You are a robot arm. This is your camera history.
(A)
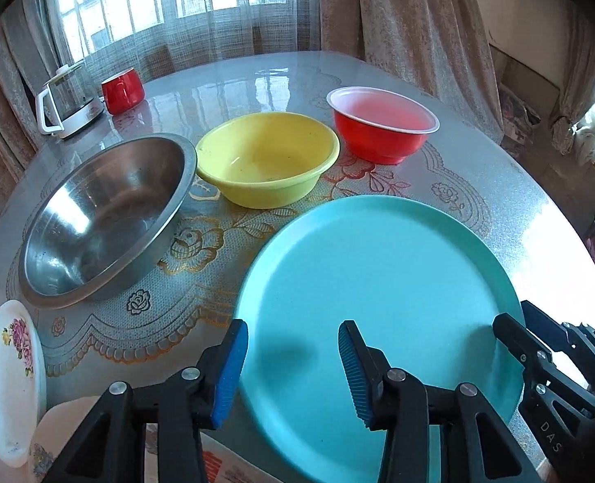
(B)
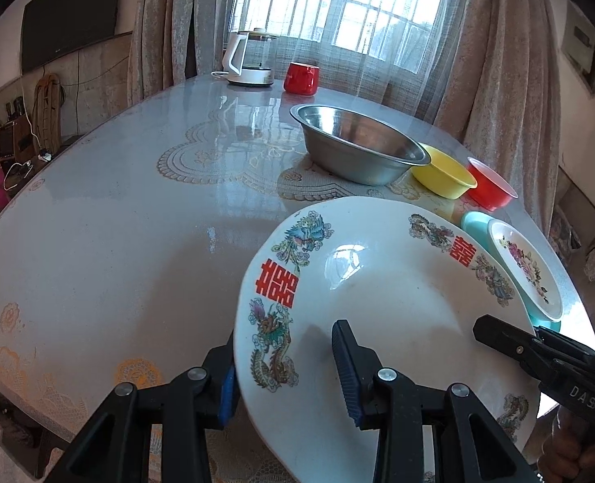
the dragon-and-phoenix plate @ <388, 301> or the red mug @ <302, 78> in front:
The dragon-and-phoenix plate
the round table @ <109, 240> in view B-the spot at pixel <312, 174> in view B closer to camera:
The round table @ <109, 240> in view B
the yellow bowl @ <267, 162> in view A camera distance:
23.1cm
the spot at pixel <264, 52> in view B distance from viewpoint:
87.3cm
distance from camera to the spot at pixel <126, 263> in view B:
14.0cm
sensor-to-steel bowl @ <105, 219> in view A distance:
18.9cm
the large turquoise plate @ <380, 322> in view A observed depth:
14.2cm
